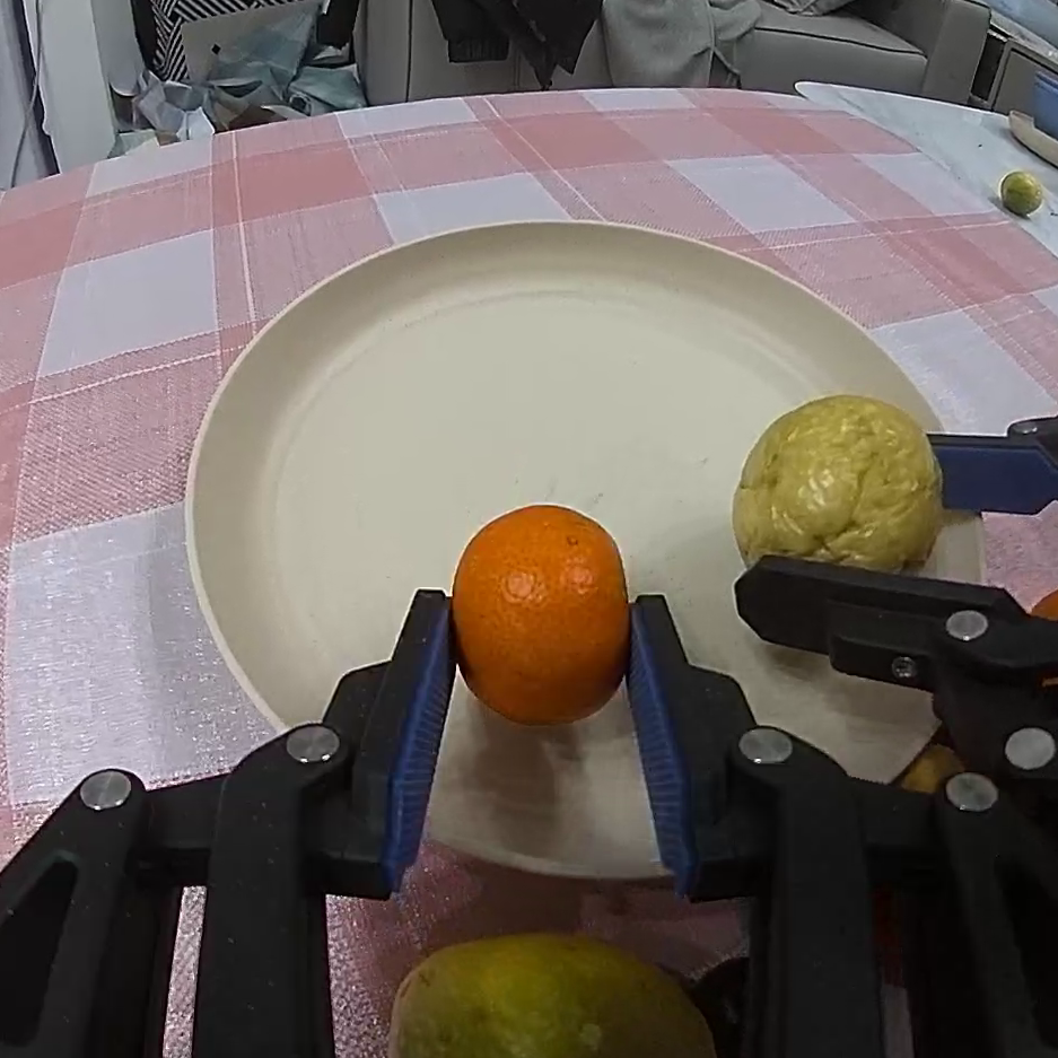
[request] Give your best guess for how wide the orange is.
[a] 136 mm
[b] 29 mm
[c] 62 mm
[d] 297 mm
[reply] b
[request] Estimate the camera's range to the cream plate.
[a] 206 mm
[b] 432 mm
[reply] a
